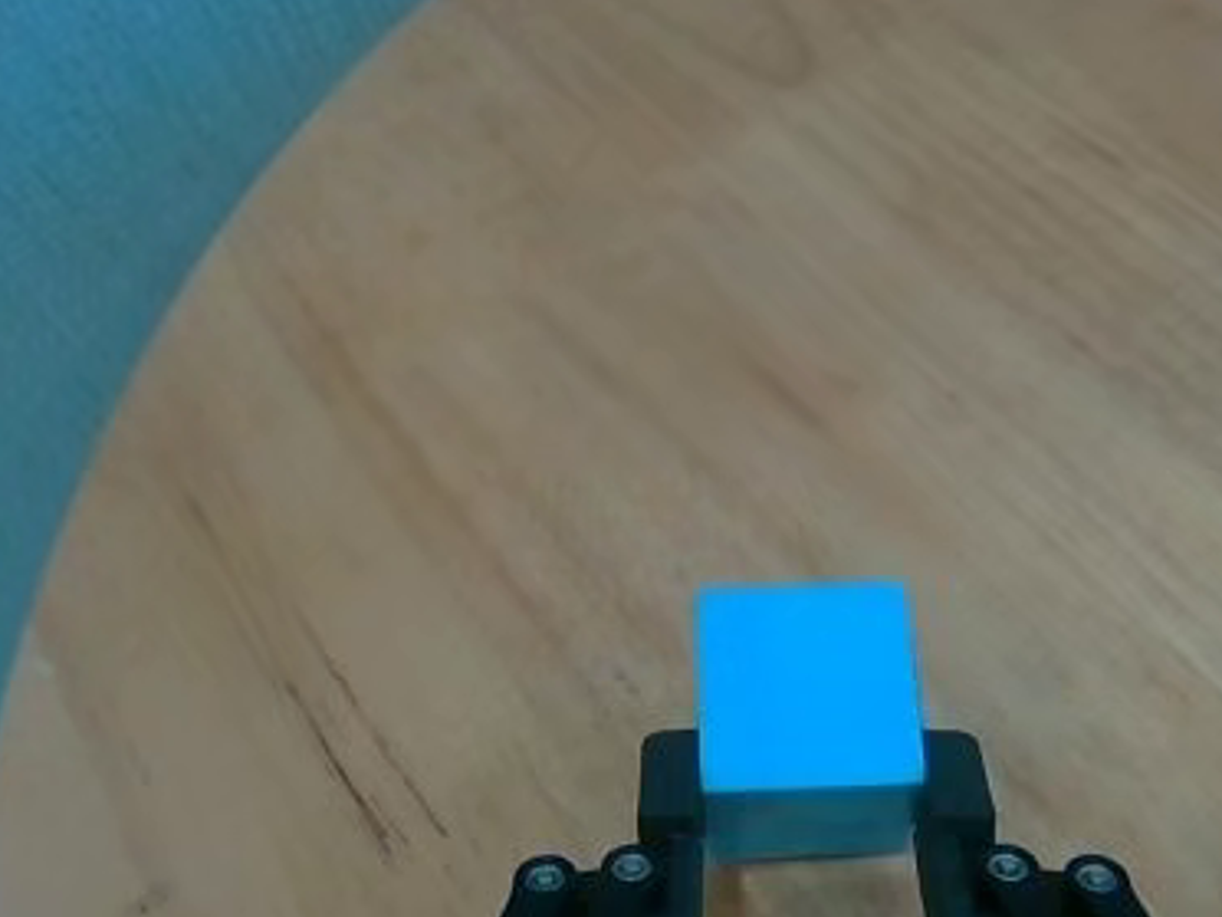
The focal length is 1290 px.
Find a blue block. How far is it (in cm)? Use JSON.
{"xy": [806, 678], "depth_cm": 16.9}
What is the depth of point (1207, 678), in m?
0.201
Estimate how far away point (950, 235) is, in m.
0.260
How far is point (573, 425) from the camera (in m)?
0.248
